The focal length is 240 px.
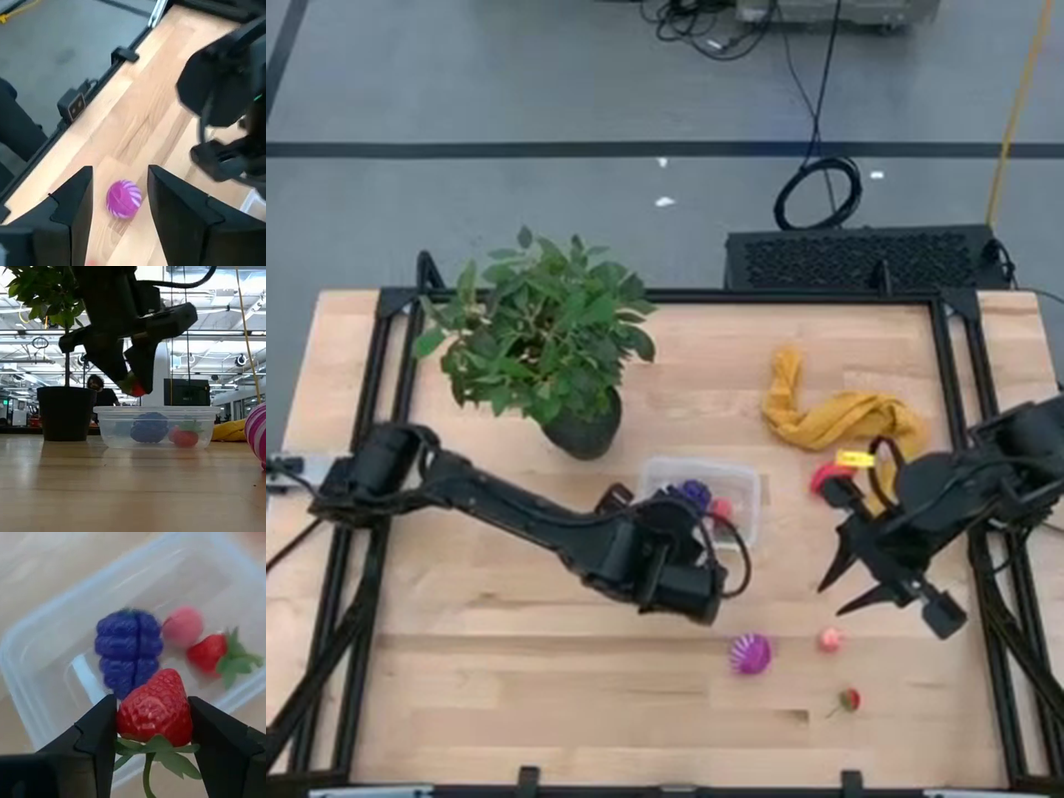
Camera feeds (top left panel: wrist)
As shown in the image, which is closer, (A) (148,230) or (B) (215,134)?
(A) (148,230)

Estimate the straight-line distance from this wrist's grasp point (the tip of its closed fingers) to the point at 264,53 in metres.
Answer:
0.146

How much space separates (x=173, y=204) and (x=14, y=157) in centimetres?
130.2

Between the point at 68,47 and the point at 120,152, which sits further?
the point at 68,47

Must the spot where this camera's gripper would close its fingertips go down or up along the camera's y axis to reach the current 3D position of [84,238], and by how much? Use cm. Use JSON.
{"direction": "down", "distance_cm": 1.8}

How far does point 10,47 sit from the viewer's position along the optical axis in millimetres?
1739

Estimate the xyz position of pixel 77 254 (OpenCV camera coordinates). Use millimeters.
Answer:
(-16, 36, 68)

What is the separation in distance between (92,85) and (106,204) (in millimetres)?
249

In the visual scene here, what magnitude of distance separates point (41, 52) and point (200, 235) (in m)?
1.914

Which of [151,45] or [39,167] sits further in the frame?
[151,45]

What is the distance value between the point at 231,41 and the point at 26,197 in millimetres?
354

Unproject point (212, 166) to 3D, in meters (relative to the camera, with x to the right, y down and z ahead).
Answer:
(0.079, 0.034, 0.256)

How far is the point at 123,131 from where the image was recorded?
448 mm

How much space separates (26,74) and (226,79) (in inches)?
66.07

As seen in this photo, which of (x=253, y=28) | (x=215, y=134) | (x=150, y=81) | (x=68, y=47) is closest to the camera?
(x=253, y=28)

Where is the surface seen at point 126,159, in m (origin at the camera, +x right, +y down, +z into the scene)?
(-0.012, 0.046, 0.419)

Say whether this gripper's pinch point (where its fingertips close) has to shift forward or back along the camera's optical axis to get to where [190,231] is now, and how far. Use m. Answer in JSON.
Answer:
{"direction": "back", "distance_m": 0.041}

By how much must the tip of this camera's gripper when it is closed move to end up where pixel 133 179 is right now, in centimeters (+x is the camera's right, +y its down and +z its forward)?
(0.6, 5.8, 29.2)

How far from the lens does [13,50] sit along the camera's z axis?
67.74 inches

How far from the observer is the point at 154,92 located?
0.499 metres

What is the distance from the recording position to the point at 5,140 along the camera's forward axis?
2.531ft

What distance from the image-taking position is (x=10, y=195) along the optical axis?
37.1 centimetres

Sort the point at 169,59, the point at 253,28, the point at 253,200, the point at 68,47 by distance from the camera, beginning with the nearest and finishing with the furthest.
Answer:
the point at 253,28 < the point at 253,200 < the point at 169,59 < the point at 68,47

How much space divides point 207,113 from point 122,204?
0.618 feet

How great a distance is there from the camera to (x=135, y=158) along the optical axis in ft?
1.382

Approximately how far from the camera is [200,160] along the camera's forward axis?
0.270m

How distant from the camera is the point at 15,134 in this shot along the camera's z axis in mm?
767
